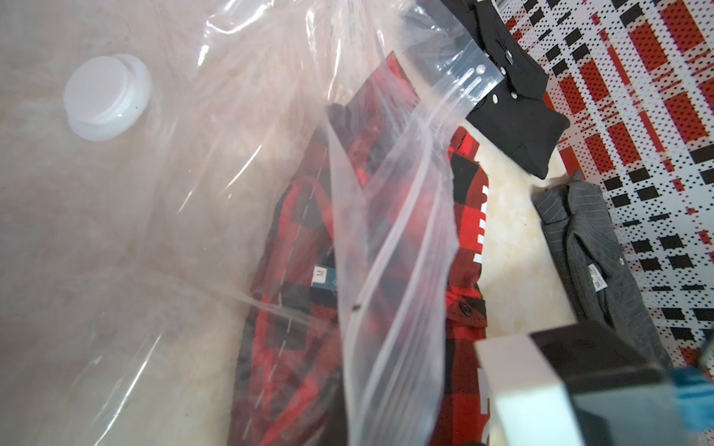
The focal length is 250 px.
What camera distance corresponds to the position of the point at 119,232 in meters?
0.158

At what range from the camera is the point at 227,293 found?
0.175m

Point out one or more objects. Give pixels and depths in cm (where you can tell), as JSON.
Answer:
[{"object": "stiffer zip strip", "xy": [463, 90]}, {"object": "valve", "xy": [106, 97], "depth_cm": 17.2}, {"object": "vacuum bag", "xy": [174, 201], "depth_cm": 17.5}]

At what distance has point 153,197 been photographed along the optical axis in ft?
0.557

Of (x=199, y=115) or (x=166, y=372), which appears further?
(x=199, y=115)

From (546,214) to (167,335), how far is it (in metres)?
0.434

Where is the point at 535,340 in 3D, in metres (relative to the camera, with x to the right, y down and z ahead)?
(0.064, 0.041, 0.092)

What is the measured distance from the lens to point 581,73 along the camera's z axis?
1.481 ft

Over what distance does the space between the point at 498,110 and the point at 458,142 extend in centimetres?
14.2

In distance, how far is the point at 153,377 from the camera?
0.148m

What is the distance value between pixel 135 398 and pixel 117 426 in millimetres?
13

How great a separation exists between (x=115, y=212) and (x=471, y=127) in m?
0.378

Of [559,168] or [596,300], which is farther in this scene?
[559,168]

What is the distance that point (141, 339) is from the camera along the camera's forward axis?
0.493 feet

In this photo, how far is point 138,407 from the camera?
0.467ft

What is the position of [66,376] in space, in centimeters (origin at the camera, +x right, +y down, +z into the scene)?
(-15.8, 7.8, 13.4)

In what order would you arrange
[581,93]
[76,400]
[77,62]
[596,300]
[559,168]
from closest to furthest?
[76,400], [77,62], [596,300], [559,168], [581,93]

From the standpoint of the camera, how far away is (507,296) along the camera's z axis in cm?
29.2
